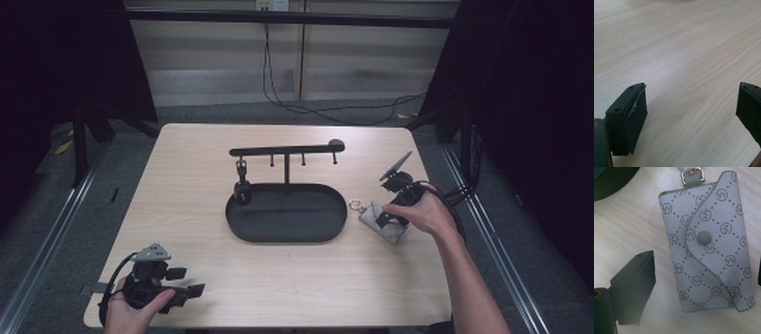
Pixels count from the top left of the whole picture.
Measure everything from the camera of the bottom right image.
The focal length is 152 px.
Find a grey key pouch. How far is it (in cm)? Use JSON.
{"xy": [707, 236], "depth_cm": 11.0}
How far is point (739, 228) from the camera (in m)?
0.112
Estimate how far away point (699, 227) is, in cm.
11.1
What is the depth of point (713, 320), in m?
0.150
